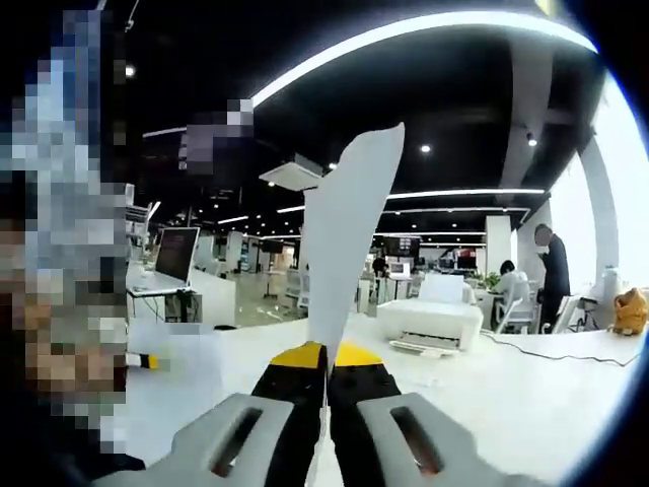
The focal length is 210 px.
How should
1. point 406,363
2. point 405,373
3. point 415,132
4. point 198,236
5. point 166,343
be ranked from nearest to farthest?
point 166,343, point 405,373, point 406,363, point 198,236, point 415,132

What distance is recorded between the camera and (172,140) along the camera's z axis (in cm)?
70.3

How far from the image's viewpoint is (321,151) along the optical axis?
10.513 feet

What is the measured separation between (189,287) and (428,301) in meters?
1.055

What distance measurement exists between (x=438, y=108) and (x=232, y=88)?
2406 mm

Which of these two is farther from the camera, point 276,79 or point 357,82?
point 357,82

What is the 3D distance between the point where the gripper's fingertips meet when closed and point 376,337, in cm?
80.3

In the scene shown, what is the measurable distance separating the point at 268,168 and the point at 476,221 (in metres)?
5.269

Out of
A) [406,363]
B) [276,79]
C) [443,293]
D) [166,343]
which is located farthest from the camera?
[276,79]

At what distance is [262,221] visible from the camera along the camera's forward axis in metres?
5.167

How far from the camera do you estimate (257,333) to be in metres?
0.758

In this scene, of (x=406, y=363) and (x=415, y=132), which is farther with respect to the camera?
(x=415, y=132)

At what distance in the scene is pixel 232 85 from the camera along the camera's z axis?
5.717ft

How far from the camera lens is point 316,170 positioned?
345.8cm

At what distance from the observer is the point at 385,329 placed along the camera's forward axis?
32.17 inches

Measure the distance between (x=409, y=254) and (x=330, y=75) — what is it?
2745mm

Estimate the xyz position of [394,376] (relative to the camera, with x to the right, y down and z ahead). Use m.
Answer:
(0.189, 0.353, 0.480)

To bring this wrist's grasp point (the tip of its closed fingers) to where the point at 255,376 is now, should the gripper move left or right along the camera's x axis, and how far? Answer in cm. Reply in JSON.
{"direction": "left", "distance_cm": 18.3}

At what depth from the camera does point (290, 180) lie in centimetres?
359.5

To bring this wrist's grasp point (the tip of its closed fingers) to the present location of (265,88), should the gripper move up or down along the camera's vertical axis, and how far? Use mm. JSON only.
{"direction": "up", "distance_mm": 1498}

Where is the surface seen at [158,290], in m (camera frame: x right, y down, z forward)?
(-0.595, 0.158, 0.583)

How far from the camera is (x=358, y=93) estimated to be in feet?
6.315

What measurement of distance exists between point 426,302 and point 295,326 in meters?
0.611

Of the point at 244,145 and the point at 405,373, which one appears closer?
the point at 405,373

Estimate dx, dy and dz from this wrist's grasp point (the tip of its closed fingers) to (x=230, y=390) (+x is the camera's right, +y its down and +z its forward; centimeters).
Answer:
(-21.4, 25.3, 22.4)

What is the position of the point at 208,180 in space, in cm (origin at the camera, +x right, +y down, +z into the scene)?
(-49.1, -28.1, 77.5)

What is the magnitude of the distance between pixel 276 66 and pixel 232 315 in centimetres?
269.1
